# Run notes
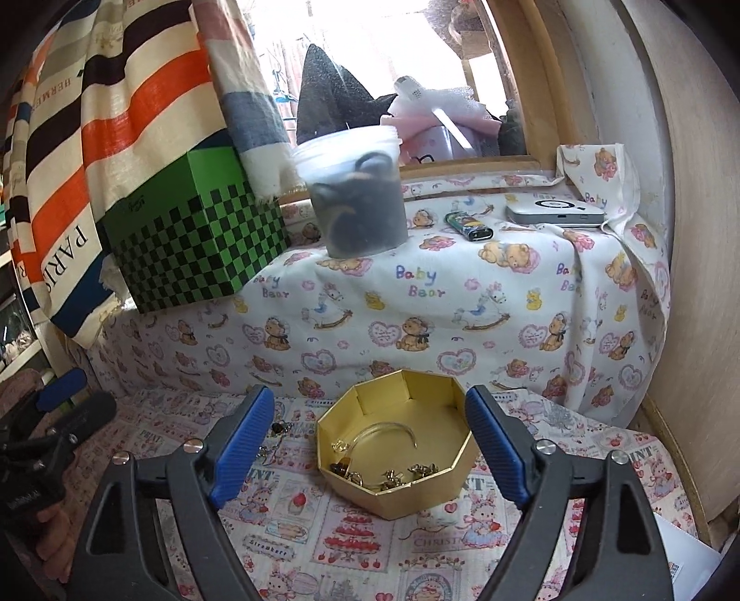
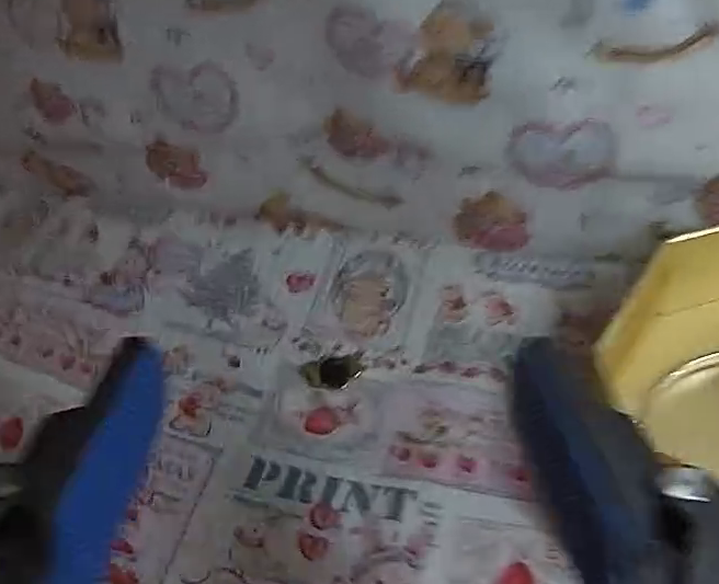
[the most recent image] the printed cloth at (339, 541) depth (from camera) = 18.9 centimetres.
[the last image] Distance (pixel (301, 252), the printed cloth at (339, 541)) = 11.8 centimetres.
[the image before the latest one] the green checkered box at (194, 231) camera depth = 20.0 centimetres.
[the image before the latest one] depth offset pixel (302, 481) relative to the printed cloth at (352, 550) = 6.1 centimetres.
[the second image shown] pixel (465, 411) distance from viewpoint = 21.2 centimetres.
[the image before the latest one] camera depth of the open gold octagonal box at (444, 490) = 15.3 centimetres.
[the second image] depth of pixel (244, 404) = 22.4 centimetres.
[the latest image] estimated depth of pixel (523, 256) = 24.9 centimetres.
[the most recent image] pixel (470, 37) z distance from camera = 18.6 centimetres.
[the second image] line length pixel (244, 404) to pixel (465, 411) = 7.3 centimetres.
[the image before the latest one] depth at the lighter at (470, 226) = 21.7 centimetres.
